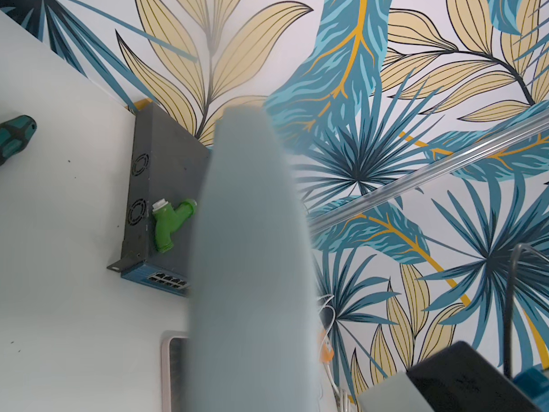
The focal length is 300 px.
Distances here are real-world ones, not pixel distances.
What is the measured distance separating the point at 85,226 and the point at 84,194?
4.0 centimetres

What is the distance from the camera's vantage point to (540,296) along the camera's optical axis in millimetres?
748

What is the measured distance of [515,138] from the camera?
87.4 centimetres

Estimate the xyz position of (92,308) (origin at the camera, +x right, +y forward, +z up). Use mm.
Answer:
(-198, 309, -103)

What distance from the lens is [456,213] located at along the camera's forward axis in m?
0.883

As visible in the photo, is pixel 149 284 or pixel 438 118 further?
pixel 438 118

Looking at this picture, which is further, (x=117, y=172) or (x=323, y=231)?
(x=323, y=231)

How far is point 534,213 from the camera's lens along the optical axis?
806mm

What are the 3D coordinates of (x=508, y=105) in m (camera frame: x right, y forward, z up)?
(0.570, 0.808, 0.239)

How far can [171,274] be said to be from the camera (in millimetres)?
386

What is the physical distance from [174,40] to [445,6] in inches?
18.50

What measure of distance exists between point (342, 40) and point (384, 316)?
66.8cm

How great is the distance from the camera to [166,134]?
0.488 metres

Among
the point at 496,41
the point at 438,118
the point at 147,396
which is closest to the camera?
the point at 147,396

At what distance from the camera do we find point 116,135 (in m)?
0.440

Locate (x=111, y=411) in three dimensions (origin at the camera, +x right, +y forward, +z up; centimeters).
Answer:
(-16.3, 29.2, -18.9)

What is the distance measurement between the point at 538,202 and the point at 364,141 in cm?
43.2

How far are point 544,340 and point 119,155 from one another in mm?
906

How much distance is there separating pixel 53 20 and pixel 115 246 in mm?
314

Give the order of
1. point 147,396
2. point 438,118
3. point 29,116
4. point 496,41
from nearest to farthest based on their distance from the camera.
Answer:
point 29,116 → point 147,396 → point 496,41 → point 438,118

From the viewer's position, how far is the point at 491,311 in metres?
0.778

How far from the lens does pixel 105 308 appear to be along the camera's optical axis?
32.4cm

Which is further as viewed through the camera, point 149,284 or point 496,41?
point 496,41
